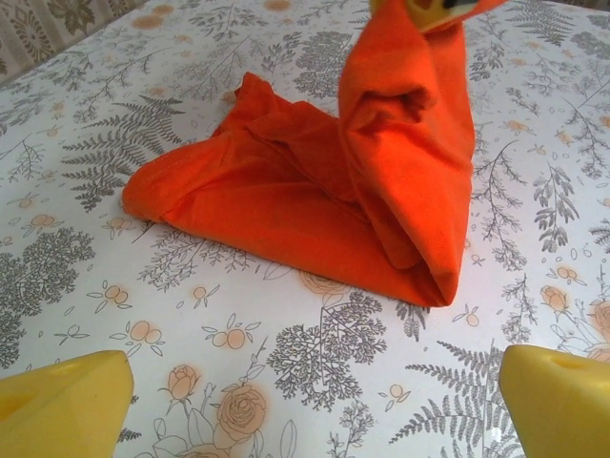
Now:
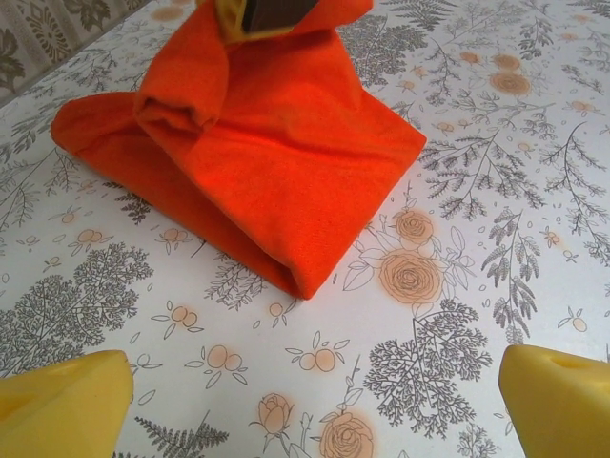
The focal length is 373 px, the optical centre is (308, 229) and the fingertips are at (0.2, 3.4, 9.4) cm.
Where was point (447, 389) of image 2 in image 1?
[341, 370]
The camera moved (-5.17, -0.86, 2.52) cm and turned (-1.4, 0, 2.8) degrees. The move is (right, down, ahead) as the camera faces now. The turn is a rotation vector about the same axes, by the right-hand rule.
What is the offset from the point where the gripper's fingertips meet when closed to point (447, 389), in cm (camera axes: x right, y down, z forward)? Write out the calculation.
Same point in image 1: (341, 370)
Lens distortion: small
Corrected for the turn = (341, 370) rotated by (1.4, 0, -2.8) degrees = (347, 358)
Parallax in x = 347 - 447 = -100 px
Pixels from centre = 347 - 308 = 39 px
Depth = (focal length * move right - pixels from centre * move ahead) / parallax = (373 * (-5.17) - 39 * 2.52) / (-100) = (-1928.41 - 98.28) / (-100) = -2026.69 / (-100) = 20.3 cm
Right of the camera ~ 7.7 cm
Down from the camera ~ 8.8 cm
From the fingertips = (right, down, depth) - fingertips = (7.7, 8.8, 20.3) - (0.2, 3.4, 9.4) = (7.5, 5.4, 10.9) cm
Would closing now pinch that exact spot? no
